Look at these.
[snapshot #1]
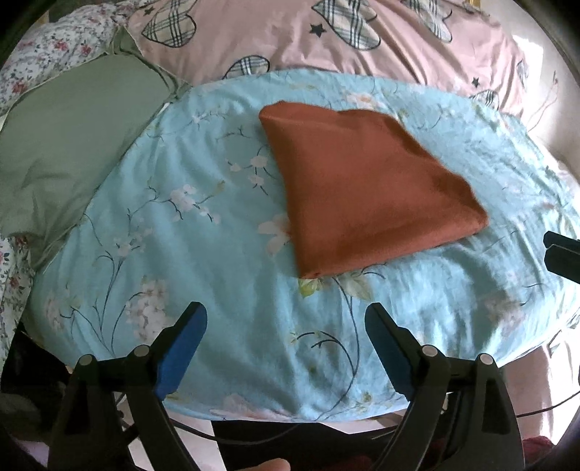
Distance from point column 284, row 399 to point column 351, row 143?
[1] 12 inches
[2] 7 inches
1
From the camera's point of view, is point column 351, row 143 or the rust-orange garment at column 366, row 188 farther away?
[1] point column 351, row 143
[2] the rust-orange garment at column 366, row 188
1
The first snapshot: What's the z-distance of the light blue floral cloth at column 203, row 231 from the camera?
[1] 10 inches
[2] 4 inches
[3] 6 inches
1
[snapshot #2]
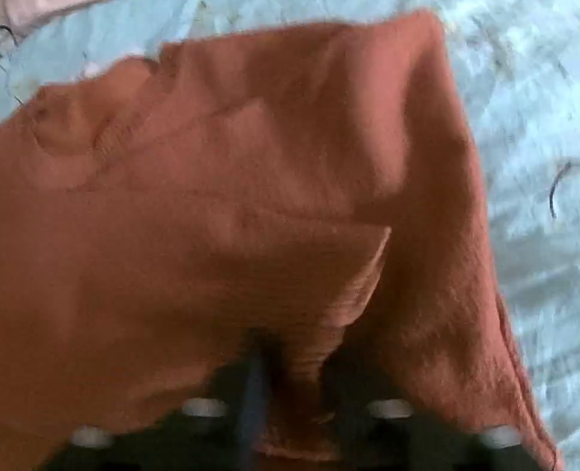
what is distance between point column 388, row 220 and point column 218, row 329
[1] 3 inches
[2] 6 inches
1
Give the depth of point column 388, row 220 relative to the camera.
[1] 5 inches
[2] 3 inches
1
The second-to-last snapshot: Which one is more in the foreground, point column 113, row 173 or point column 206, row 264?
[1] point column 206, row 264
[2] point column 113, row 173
1
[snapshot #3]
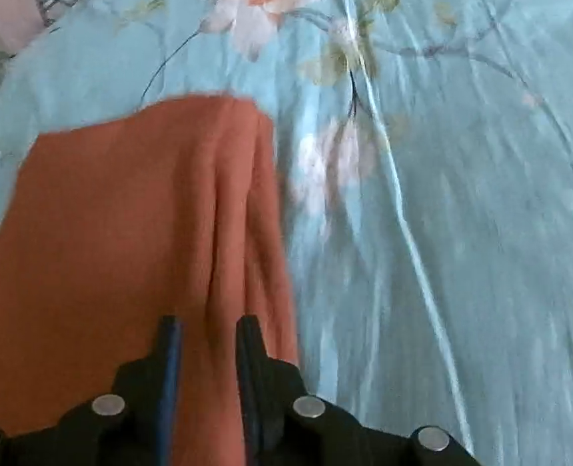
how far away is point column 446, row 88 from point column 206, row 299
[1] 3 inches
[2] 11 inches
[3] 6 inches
3
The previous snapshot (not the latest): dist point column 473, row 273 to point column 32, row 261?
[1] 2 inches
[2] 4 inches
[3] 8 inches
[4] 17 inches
3
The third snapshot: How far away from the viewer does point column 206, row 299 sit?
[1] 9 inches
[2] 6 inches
2
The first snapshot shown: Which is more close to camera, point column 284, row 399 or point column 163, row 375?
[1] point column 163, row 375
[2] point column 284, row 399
1
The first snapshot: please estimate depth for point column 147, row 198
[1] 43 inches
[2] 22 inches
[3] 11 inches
3
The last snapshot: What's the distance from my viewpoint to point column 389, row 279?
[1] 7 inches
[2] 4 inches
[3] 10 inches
1
